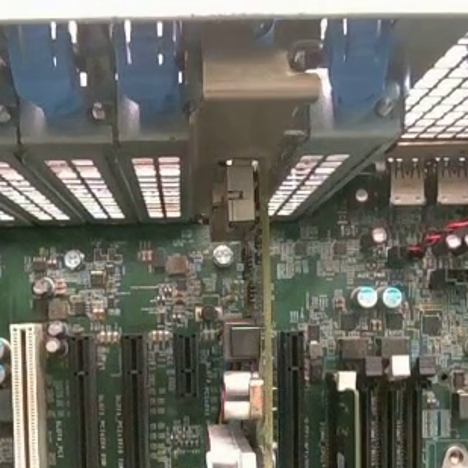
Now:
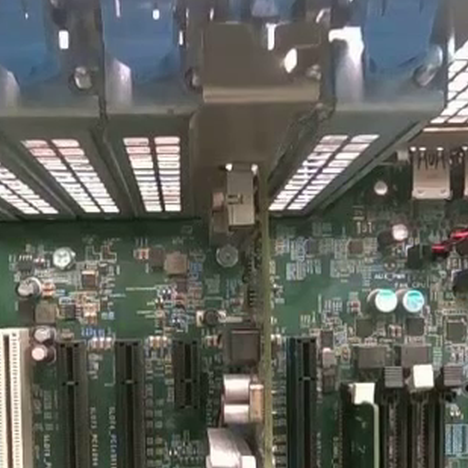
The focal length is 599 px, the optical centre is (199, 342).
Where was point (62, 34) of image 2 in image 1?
[82, 75]
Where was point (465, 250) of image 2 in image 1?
[440, 251]
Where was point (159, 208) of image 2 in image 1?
[161, 214]
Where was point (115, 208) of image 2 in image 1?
[121, 214]
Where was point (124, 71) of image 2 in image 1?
[133, 107]
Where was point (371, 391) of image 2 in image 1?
[353, 379]
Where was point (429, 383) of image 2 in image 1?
[406, 372]
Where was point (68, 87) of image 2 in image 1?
[87, 118]
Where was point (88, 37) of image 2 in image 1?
[103, 77]
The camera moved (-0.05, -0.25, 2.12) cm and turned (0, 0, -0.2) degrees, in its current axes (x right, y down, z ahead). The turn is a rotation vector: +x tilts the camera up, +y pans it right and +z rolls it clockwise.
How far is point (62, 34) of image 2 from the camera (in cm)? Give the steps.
Same point in image 1: (82, 75)
Lens distortion: small
With the camera's turn undone = (82, 75) rotated by (0, 0, 0.2) degrees = (83, 75)
Parallax in y = 75 - 34 = 41 px
Pixels from centre = 75 - 342 = -267 px
Depth = (focal length * move down - pixels from centre * move ahead) / parallax = (599 * (-0.25) - (-267) * 2.12) / 41 = (-149.75 - (-566.04)) / 41 = 416.29 / 41 = 10.2 cm
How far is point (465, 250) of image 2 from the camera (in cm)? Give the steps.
Same point in image 1: (440, 251)
Lens distortion: small
With the camera's turn undone = (440, 251) rotated by (0, 0, 0.2) degrees = (440, 252)
Parallax in x = 440 - 465 = -25 px
Pixels from centre = 440 - 199 = 241 px
Depth = (focal length * move right - pixels from centre * move ahead) / parallax = (599 * (-0.05) - 241 * 2.12) / (-25) = (-29.95 - 510.92) / (-25) = -540.87 / (-25) = 21.6 cm
